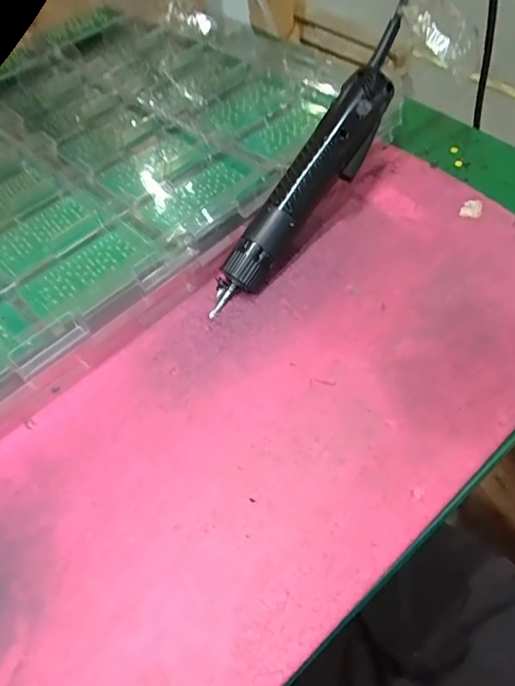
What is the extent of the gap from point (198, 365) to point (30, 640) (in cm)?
18.9

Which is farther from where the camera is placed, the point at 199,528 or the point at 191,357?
the point at 191,357

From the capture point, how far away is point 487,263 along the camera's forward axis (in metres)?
0.39

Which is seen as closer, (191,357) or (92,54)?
(191,357)

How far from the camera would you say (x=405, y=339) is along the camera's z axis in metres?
0.36

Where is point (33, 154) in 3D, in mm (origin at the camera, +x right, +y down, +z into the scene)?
(-218, -184, 485)

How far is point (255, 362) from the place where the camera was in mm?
359

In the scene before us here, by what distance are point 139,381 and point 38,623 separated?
6.12 inches

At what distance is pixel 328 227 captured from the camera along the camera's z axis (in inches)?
16.73

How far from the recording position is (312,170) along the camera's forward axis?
37.5cm

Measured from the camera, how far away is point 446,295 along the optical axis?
0.38m

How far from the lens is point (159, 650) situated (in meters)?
0.26

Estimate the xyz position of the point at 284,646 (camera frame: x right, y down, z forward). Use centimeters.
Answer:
(1.4, 15.8, 26.0)

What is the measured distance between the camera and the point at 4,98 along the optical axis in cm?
55.7

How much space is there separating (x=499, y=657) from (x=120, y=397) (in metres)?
0.36

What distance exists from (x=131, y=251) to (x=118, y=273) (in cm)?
2.1

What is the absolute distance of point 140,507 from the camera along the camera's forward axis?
0.31m

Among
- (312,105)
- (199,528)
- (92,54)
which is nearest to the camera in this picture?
(199,528)

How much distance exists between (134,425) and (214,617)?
0.427ft

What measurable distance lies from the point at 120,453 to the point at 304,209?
8.80 inches

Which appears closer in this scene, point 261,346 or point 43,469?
point 43,469

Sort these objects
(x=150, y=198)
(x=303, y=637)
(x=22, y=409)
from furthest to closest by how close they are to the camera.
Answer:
(x=150, y=198)
(x=22, y=409)
(x=303, y=637)

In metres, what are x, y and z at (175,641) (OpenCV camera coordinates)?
(-0.043, 0.158, 0.264)
